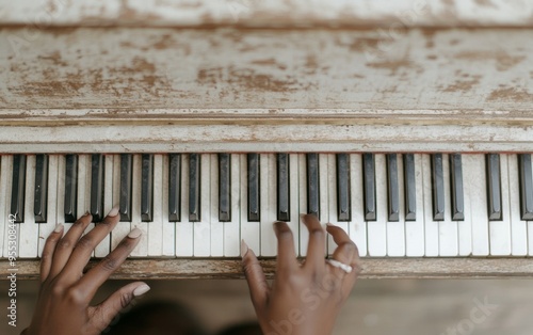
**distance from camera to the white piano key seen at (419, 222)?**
1.010m.

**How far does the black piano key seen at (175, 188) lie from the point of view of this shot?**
1.002m.

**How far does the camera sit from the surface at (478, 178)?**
The depth is 1.015m.

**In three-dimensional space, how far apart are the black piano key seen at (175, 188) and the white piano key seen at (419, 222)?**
Around 0.351m, point to point.

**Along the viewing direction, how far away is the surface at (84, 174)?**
I'd say 1.014m.

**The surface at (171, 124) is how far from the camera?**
About 0.961m.

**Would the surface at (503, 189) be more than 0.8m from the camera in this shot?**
yes

